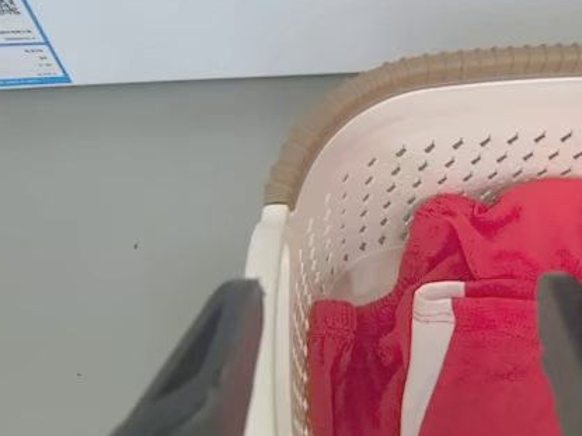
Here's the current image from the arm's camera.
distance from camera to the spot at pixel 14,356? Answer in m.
0.35 m
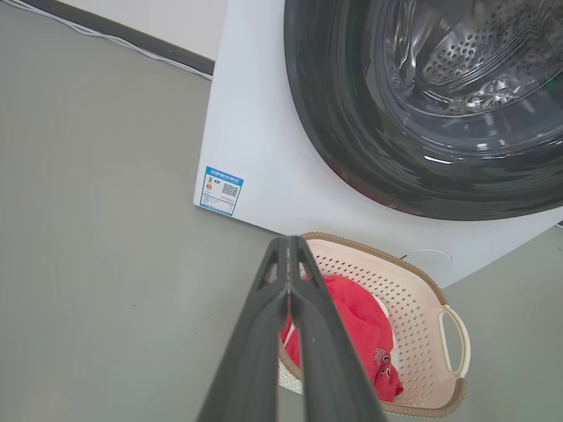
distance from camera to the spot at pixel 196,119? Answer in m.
0.77 m
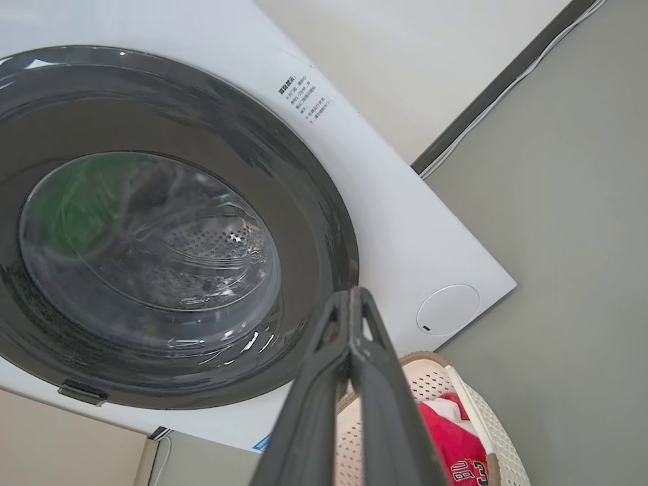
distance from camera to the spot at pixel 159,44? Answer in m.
0.33 m
